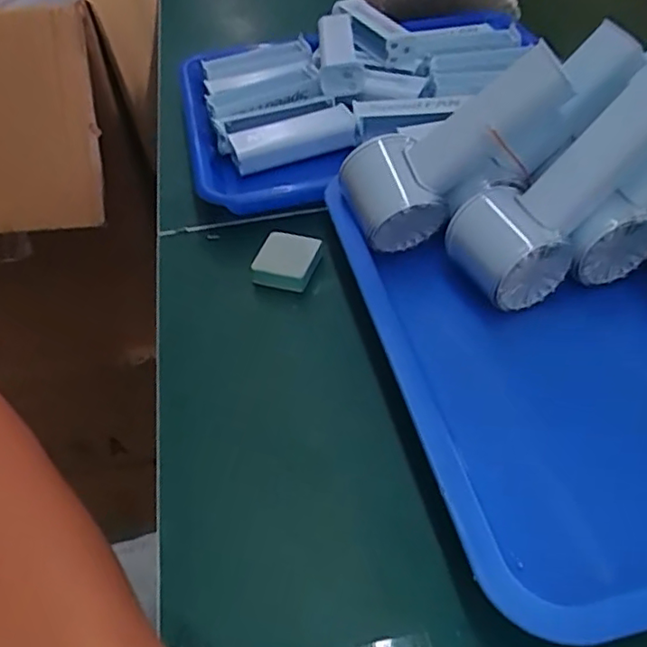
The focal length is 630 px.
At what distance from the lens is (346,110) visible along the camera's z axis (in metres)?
0.516

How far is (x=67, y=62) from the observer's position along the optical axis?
0.488m

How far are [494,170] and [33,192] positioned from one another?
1.212ft

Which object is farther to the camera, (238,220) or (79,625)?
(238,220)

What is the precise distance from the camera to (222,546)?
0.308 meters

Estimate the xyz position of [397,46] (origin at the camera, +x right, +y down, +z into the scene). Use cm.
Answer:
(6.5, -24.3, 55.1)

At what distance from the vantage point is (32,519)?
0.870ft

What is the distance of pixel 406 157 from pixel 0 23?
0.352 meters

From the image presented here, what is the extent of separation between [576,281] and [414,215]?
0.110 metres

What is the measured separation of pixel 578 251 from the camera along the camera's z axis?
1.210 ft

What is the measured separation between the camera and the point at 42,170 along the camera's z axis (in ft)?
1.687

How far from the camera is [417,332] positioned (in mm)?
434

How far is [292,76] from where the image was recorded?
56.7 centimetres

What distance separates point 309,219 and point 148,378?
1.409 feet

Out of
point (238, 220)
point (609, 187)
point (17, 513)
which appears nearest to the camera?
point (17, 513)

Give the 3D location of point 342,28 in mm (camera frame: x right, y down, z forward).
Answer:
(19, -282, 599)

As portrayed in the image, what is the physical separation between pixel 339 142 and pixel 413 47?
0.429 ft

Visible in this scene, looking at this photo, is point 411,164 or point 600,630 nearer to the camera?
point 600,630

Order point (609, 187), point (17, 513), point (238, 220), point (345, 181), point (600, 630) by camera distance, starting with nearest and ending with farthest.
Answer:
point (600, 630) → point (17, 513) → point (609, 187) → point (345, 181) → point (238, 220)

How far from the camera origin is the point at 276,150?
1.678 feet

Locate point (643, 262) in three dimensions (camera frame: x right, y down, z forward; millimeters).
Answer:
(200, -38, 392)

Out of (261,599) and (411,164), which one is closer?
(261,599)

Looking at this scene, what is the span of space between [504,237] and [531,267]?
0.023 metres
